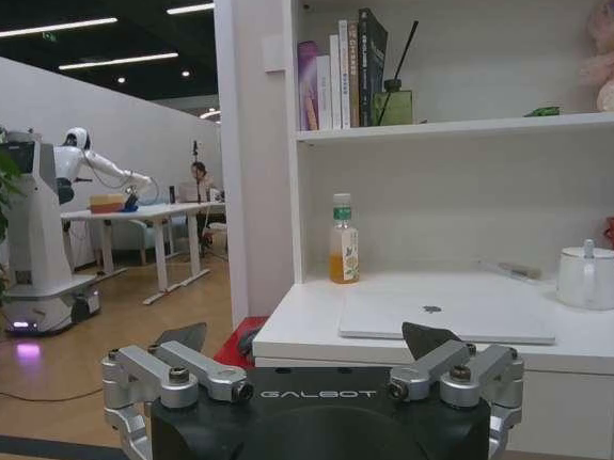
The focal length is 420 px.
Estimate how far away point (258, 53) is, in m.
1.157
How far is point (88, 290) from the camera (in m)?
3.117
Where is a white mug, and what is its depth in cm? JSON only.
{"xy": [588, 268], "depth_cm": 70.0}
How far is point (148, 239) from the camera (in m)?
4.991
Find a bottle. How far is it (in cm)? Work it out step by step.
Location: (344, 234)
Opposite edges: (343, 193), (343, 283)
Span in pixels = 283 - 193 = 90 px
Real span: about 20.1 cm
Depth = focal length * real span / span in pixels = 420 * 20.1 / 90 = 93.8 cm
